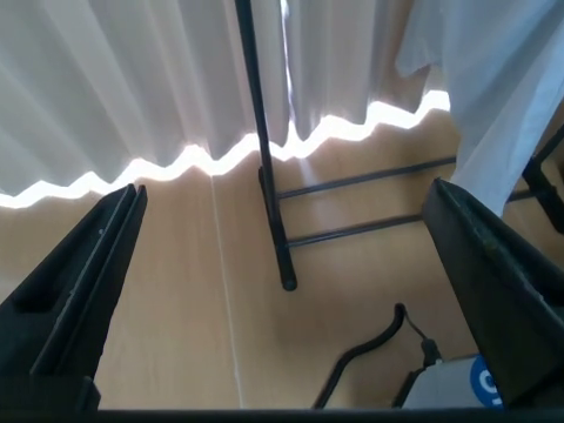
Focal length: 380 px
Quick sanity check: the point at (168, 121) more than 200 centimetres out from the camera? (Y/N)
N
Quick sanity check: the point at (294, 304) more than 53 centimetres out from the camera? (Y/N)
Y
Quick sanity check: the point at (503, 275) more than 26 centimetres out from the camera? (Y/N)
N
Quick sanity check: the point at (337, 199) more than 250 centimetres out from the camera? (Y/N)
N
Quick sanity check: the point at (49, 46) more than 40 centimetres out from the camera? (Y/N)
Y
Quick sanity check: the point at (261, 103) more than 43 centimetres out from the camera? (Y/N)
Y
